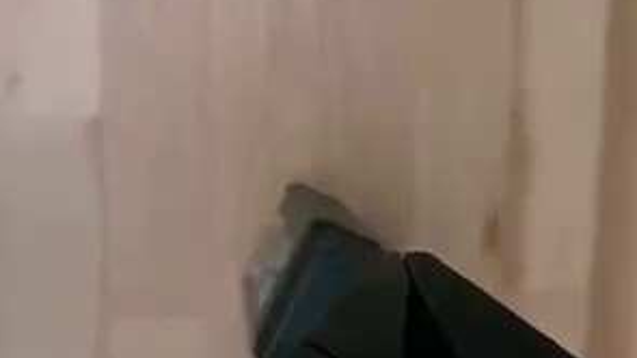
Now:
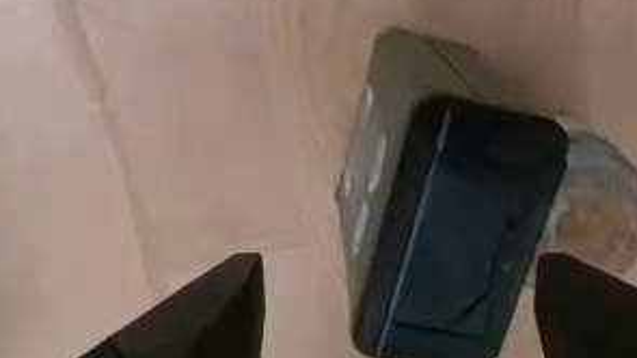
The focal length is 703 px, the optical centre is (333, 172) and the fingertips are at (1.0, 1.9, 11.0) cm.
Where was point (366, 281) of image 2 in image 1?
[266, 319]
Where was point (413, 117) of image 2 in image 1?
[310, 227]
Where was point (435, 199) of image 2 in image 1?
[313, 279]
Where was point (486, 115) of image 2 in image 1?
[353, 238]
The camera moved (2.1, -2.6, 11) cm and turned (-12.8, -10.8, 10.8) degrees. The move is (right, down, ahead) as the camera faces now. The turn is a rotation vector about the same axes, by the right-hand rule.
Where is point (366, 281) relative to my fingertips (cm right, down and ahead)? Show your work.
In image 1: (266, 319)
Lens distortion: small
With the camera's turn undone = (266, 319) rotated by (12.8, 10.8, -10.8) degrees = (412, 158)
Shift in y = 158 - 281 = -123 px
Pixels from centre = 158 - 172 = -14 px
Depth = (focal length × move down - pixels from centre × move ahead) / shift = (703 × (-2.6) - (-14) × 11) / (-123) = (-1827.8 - (-154)) / (-123) = -1673.8 / (-123) = 13.6 cm
Right of the camera = (x - centre x) × depth / focal length = (366 - 333) × 13.6 / 703 = 0.6 cm
Down from the camera = (y - centre y) × depth / focal length = (281 - 172) × 13.6 / 703 = 2.1 cm
From the fingertips = (right, down, depth) - fingertips = (0.6, 2.1, 13.6) - (1.0, 1.9, 11.0) = (-0.4, 0.2, 2.6) cm
Would closing now pinch that exact spot? no
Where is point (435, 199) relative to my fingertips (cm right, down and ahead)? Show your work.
In image 1: (313, 279)
Lens distortion: small
With the camera's turn undone = (313, 279) rotated by (12.8, 10.8, -10.8) degrees = (452, 111)
Shift in y = 111 - 199 = -88 px
Pixels from centre = 111 - 172 = -61 px
Depth = (focal length × move down - pixels from centre × move ahead) / shift = (703 × (-2.6) - (-61) × 11) / (-88) = (-1827.8 - (-671)) / (-88) = -1156.8 / (-88) = 13.1 cm
Right of the camera = (x - centre x) × depth / focal length = (435 - 333) × 13.1 / 703 = 1.9 cm
Down from the camera = (y - centre y) × depth / focal length = (199 - 172) × 13.1 / 703 = 0.5 cm
From the fingertips = (right, down, depth) - fingertips = (1.9, 0.5, 13.1) - (1.0, 1.9, 11.0) = (0.9, -1.4, 2.1) cm
Would closing now pinch that exact spot? no
